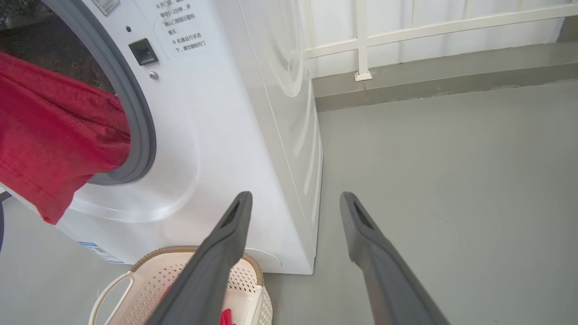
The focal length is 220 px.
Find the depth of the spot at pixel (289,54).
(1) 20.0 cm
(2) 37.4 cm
2
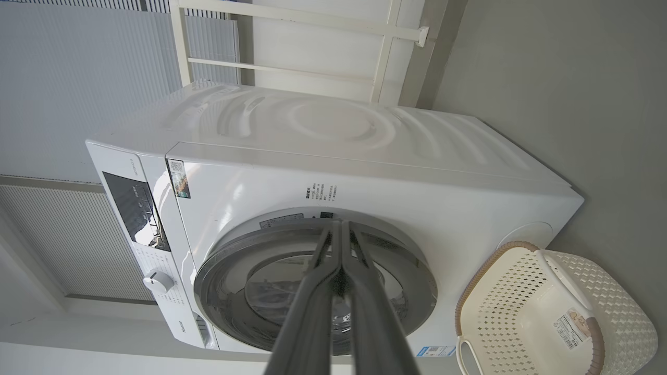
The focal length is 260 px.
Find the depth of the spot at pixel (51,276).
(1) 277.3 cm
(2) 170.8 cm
2
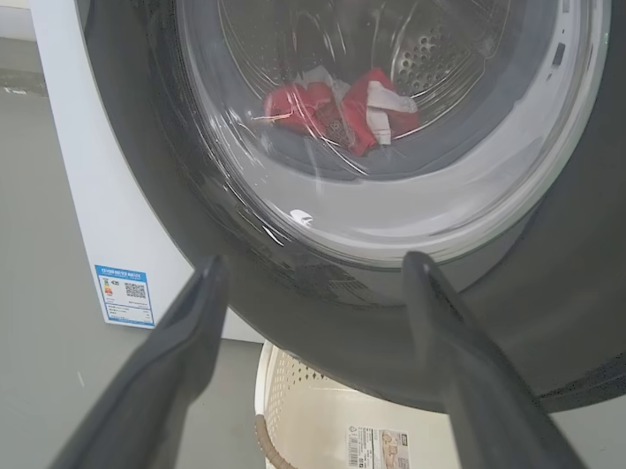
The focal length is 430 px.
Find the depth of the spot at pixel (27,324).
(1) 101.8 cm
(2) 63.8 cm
2
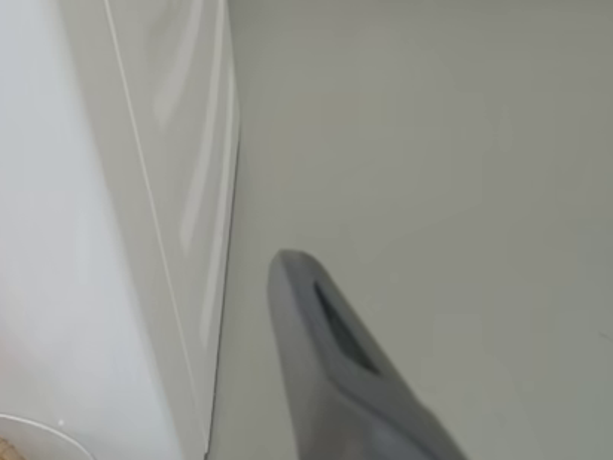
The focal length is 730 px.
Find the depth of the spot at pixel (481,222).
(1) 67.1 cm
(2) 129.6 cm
1
